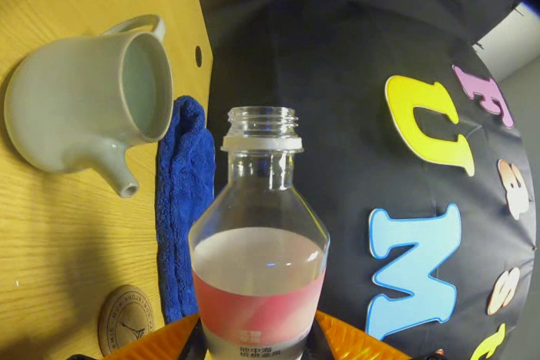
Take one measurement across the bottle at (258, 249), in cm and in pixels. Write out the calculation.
True size: about 5.0 cm
Edge pixels: (191, 258), (328, 241)
Size in pixels = sqrt((328 - 191)^2 + (258 - 241)^2) = 138 px
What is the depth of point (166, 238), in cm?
23.0
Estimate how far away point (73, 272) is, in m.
0.10
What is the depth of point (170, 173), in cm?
24.6
